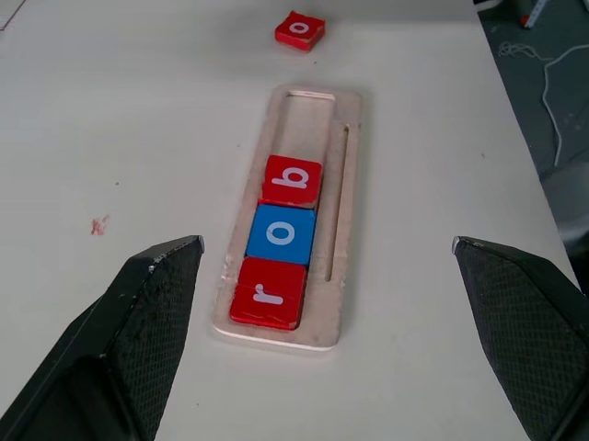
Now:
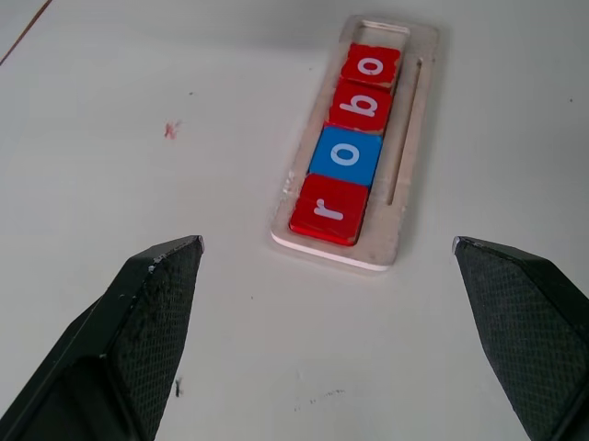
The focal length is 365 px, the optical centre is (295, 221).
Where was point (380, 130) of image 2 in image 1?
[313, 202]
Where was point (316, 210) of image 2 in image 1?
[255, 297]
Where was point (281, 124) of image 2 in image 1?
[215, 202]
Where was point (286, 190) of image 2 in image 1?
[224, 276]
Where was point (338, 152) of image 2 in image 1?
[273, 232]
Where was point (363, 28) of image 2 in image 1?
[291, 96]
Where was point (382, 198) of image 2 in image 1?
[321, 275]
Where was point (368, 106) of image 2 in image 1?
[300, 178]
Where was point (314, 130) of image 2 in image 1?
[248, 207]
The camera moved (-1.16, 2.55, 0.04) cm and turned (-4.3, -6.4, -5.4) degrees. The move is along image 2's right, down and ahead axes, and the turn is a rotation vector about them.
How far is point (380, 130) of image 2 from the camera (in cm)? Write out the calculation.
Match in image 1: (313, 202)
Lens distortion: small
Corrected for the turn = (313, 202) rotated by (4.3, 6.4, 5.4) degrees = (358, 178)
Disparity in y = 178 - 130 = 48 px
Pixels from centre = 178 - 221 = -43 px
Depth = (focal length * move down - pixels from centre * move ahead) / disparity = (365 * 2.55 - (-43) * 0.04) / 48 = (930.75 - (-1.72)) / 48 = 932.47 / 48 = 19.4 cm
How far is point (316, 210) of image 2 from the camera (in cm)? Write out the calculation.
Match in image 1: (255, 297)
Lens distortion: small
Corrected for the turn = (255, 297) rotated by (4.3, 6.4, 5.4) degrees = (291, 266)
Disparity in y = 266 - 210 = 56 px
Pixels from centre = 266 - 221 = 45 px
Depth = (focal length * move down - pixels from centre * move ahead) / disparity = (365 * 2.55 - 45 * 0.04) / 56 = (930.75 - 1.8) / 56 = 928.95 / 56 = 16.6 cm
